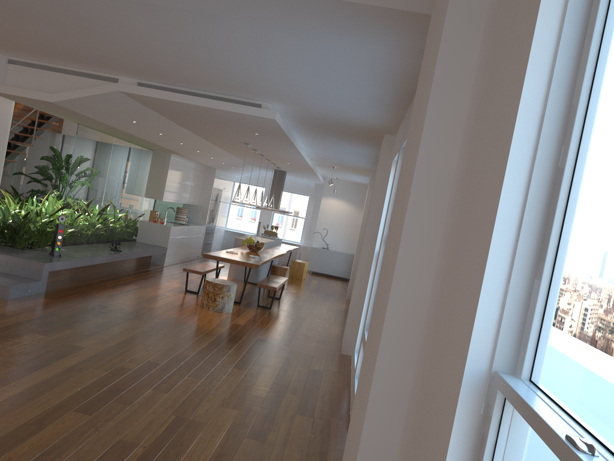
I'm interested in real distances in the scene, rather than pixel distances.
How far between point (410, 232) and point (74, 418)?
279cm

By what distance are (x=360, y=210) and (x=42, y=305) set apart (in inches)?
400

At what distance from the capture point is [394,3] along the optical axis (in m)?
2.54

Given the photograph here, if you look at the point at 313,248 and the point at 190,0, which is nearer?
the point at 190,0

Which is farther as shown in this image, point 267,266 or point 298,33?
point 267,266

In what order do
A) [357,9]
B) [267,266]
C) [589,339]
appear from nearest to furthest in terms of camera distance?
[589,339]
[357,9]
[267,266]

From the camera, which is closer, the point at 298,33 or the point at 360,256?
the point at 298,33

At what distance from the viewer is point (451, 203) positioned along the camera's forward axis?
166cm

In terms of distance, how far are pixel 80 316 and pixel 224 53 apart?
3410 mm

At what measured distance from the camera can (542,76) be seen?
3.57 ft

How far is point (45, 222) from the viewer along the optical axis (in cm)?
791

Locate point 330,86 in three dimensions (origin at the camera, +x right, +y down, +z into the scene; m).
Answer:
(0.20, -1.25, 4.59)

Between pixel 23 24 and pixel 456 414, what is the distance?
16.1 ft

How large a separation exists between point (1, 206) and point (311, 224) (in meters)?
8.70

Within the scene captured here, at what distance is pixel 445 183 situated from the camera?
5.62 feet

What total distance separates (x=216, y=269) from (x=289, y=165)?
3632 millimetres

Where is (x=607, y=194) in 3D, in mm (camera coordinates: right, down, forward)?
(499, -60, 885)

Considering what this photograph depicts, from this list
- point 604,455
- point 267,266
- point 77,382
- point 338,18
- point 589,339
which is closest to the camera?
point 604,455

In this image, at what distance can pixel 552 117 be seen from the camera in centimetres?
108

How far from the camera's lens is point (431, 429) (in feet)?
4.30

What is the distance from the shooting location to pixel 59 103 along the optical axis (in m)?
6.07

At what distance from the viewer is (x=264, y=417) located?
406cm

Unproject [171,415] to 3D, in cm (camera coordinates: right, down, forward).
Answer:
(-96, 131, 377)
